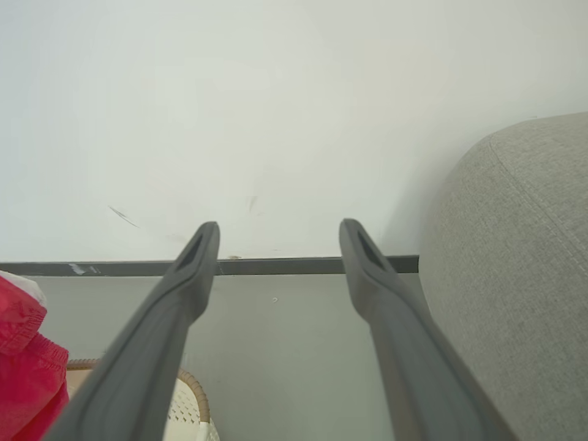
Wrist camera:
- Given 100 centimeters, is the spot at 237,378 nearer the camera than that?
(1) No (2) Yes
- 2
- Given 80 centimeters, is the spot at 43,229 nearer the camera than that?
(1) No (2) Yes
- 2
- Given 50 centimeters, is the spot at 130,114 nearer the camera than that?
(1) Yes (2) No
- 1
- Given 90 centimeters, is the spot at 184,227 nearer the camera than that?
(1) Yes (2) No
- 1
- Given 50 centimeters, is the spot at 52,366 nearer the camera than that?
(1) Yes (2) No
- 1
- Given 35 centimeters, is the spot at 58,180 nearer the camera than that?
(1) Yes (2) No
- 2
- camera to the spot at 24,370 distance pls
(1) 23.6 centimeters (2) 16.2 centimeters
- 1
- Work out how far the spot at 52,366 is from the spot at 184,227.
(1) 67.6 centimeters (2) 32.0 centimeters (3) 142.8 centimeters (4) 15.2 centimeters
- 2
